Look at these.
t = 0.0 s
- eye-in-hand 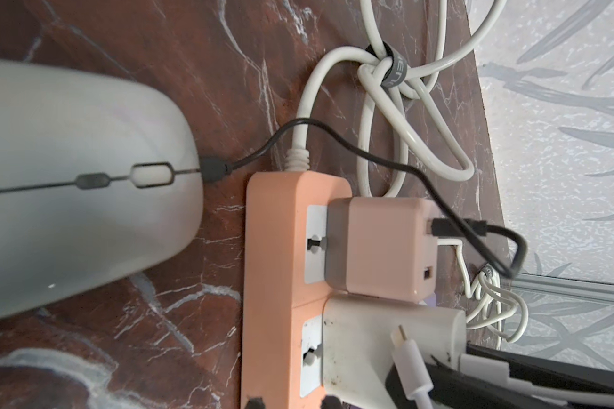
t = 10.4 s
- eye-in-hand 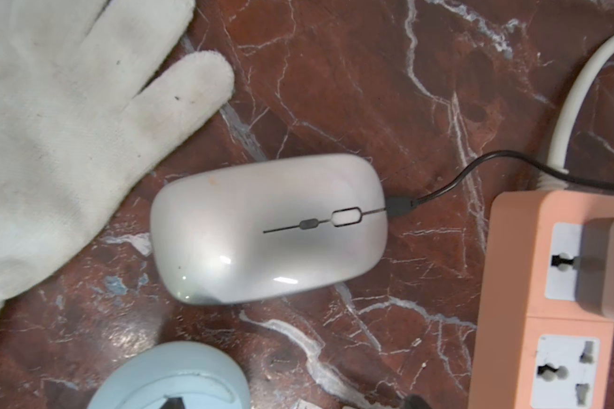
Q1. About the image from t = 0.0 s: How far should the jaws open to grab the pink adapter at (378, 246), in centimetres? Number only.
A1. 4.8

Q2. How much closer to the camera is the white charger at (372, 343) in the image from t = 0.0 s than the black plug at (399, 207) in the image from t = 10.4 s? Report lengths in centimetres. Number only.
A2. 2.1

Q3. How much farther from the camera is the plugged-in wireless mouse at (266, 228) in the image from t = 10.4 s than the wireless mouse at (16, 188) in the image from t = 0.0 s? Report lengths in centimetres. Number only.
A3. 6.1

